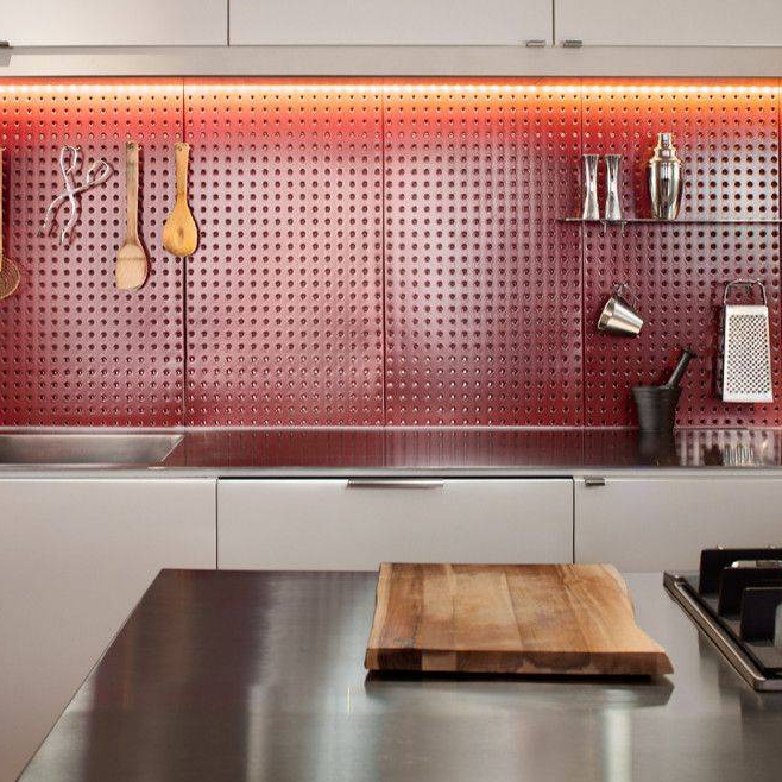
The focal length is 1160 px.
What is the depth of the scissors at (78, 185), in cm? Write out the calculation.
Edge pixels: (92, 157), (47, 236)
Real span parallel to the image plane ≈ 24.4 cm
Span in pixels = √((92 − 47)² + (236 − 157)²) = 91 px
Distance from the camera = focal length × real span / span in pixels = 1160 × 24.4 / 91 = 311.0 cm
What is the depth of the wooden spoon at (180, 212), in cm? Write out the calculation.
Edge pixels: (189, 145), (172, 255)
Real span parallel to the image plane ≈ 29.4 cm
Span in pixels = √((189 − 172)² + (255 − 145)²) = 111 px
Distance from the camera = focal length × real span / span in pixels = 1160 × 29.4 / 111 = 307.2 cm
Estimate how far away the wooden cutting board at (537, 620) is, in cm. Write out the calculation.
Edge pixels: (363, 656), (668, 656)
Real span parallel to the image plane ≈ 31.5 cm
Span in pixels = 668 − 363 = 305 px
Distance from the camera = focal length × real span / span in pixels = 1160 × 31.5 / 305 = 119.8 cm
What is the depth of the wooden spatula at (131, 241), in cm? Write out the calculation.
Edge pixels: (132, 141), (131, 292)
Real span parallel to the image plane ≈ 40.1 cm
Span in pixels = √((132 − 131)² + (292 − 141)²) = 151 px
Distance from the camera = focal length × real span / span in pixels = 1160 × 40.1 / 151 = 308.1 cm
